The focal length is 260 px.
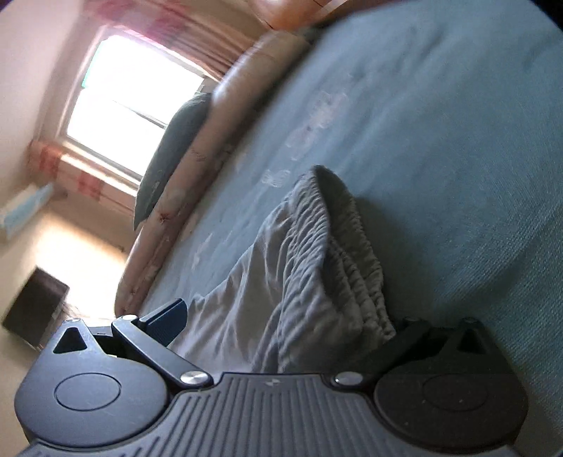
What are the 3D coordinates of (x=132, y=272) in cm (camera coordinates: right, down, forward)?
(-75.5, 16.7, 127.6)

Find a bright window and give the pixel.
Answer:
[133, 94]

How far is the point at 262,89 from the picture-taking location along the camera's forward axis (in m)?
0.81

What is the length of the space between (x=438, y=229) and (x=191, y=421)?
0.426 ft

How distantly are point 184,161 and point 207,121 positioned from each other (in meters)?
0.18

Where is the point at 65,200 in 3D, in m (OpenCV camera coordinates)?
(-2.462, -0.494, 2.390)

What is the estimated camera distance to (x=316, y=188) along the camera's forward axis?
15.0 cm

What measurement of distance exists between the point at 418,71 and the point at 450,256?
0.18 m

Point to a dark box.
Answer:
[35, 309]

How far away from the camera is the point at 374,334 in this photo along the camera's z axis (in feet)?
0.28

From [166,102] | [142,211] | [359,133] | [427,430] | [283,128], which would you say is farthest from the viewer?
[166,102]

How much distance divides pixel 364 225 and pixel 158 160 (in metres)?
1.07

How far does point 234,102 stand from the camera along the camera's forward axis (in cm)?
83.2

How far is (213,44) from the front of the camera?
1761mm

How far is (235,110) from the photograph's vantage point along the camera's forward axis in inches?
33.31

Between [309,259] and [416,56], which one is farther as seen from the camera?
[416,56]

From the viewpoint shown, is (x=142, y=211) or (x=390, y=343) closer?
(x=390, y=343)

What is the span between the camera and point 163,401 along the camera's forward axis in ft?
0.16

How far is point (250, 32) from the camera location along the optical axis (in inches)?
67.94
